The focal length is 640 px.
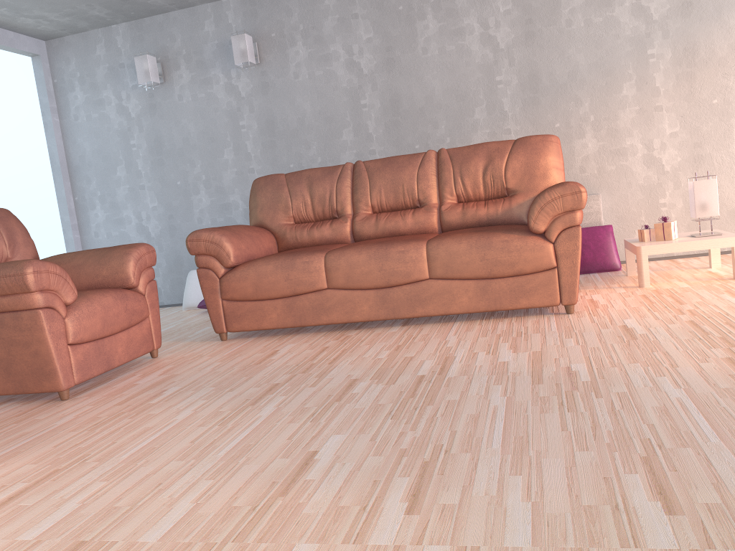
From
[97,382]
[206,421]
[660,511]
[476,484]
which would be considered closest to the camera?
[660,511]

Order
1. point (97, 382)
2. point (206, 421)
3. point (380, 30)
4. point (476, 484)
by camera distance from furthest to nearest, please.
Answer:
point (380, 30) > point (97, 382) > point (206, 421) > point (476, 484)

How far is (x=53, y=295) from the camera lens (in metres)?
2.71

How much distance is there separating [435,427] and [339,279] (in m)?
1.65

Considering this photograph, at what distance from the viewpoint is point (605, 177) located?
4.65 meters

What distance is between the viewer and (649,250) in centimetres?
360

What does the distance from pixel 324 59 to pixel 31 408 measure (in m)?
3.45

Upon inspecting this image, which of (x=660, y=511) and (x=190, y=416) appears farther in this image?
(x=190, y=416)

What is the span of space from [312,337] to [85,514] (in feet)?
6.31

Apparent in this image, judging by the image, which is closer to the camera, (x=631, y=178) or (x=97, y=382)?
(x=97, y=382)

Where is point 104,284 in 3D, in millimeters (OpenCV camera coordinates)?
(-1355, 46, 3280)

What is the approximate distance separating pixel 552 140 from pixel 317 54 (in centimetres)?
215

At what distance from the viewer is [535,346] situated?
104 inches

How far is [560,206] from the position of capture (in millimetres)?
3088

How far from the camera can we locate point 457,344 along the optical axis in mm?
2857

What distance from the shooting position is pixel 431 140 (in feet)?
16.2

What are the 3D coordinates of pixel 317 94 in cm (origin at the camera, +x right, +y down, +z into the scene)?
(-40, -145, 509)

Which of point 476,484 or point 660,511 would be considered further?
point 476,484

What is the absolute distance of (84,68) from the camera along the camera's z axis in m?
5.58

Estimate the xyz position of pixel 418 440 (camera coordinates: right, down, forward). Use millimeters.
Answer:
(143, 461, 1773)

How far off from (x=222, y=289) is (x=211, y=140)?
222 centimetres

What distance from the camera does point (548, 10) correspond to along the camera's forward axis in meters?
4.59

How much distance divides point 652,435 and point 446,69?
12.4 ft
